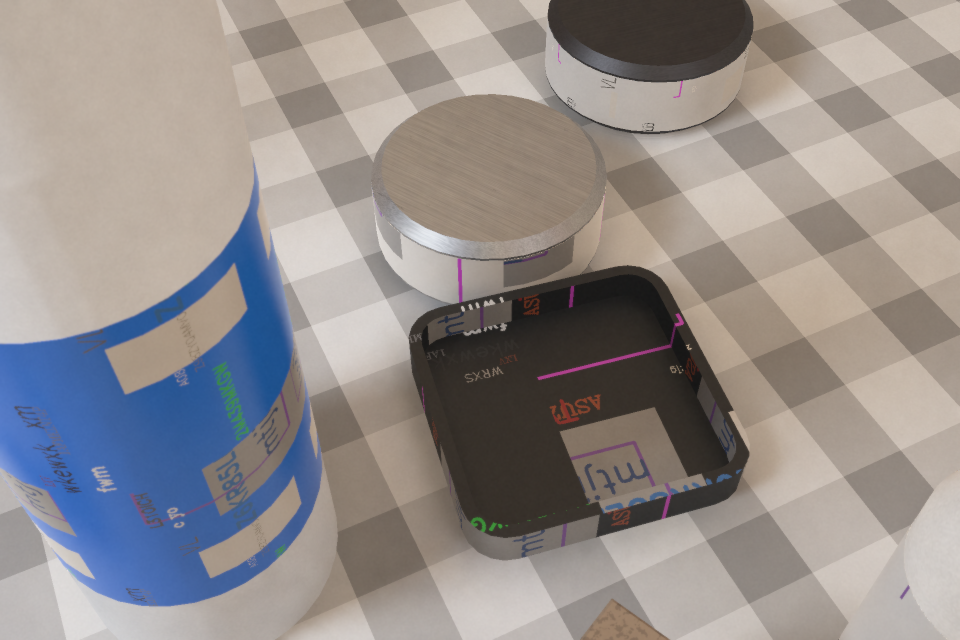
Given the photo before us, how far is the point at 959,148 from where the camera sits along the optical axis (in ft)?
1.44

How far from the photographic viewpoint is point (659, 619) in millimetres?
312

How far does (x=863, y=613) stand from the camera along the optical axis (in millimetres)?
266

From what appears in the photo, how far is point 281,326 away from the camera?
0.24 meters

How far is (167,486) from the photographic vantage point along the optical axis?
23.2 cm

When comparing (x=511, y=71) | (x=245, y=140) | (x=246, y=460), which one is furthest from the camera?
(x=511, y=71)

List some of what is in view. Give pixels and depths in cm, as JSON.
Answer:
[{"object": "can", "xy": [487, 197], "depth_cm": 37.3}]

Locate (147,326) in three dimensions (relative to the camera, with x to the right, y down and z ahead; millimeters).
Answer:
(-61, 1, 196)

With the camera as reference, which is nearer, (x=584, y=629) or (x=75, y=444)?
(x=75, y=444)

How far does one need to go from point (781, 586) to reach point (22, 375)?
0.733 ft

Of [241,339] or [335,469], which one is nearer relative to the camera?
[241,339]

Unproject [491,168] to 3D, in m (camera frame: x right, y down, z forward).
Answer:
(0.004, -0.054, 0.382)

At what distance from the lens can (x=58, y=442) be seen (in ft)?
0.70

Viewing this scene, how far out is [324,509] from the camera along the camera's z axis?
0.997ft

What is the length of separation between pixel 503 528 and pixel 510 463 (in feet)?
0.10

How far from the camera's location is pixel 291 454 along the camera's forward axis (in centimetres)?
26.4

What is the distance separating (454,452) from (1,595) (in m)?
0.14

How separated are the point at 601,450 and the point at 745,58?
0.19 m
